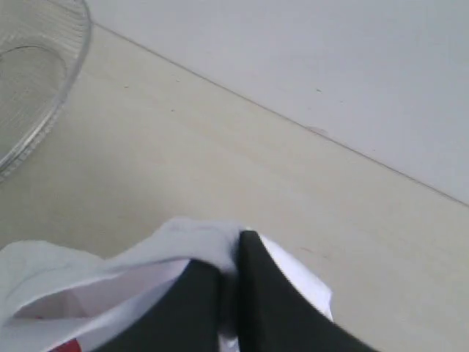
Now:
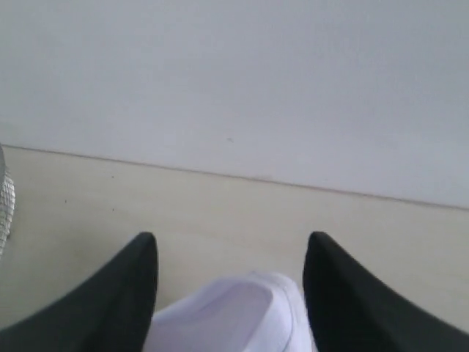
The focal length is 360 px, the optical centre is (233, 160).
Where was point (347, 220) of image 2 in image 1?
[381, 181]
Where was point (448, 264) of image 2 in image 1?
[450, 238]
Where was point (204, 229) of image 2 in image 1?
[252, 149]
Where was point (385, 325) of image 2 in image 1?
on the gripper
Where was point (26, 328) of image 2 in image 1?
on the gripper
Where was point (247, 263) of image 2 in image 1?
[285, 189]
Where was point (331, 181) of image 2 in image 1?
[380, 145]
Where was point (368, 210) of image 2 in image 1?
[401, 179]
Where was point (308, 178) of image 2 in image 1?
[362, 137]
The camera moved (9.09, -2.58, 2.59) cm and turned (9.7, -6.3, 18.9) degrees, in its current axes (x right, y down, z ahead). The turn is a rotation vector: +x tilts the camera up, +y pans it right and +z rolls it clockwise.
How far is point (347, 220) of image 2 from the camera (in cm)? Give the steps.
Same point in image 1: (381, 181)
Lens distortion: small
Corrected for the turn = (381, 181) rotated by (-9.7, 6.3, -18.9) degrees = (440, 185)
Disparity in x = 440 - 347 = 93 px
Pixels from centre = 440 - 233 = 207 px
Depth = (focal length · move right - pixels from centre · move ahead) / disparity = (360 · 9.09 - 207 · 2.59) / 93 = (3272.4 - 536.13) / 93 = 2736.27 / 93 = 29.4 cm
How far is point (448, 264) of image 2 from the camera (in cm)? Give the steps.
Same point in image 1: (450, 238)
Lens distortion: small
Corrected for the turn = (450, 238) rotated by (-9.7, 6.3, -18.9) degrees = (543, 220)
Disparity in x = 543 - 448 = 95 px
Pixels from centre = 543 - 233 = 310 px
Depth = (focal length · move right - pixels from centre · move ahead) / disparity = (360 · 9.09 - 310 · 2.59) / 95 = (3272.4 - 802.9) / 95 = 2469.5 / 95 = 26.0 cm
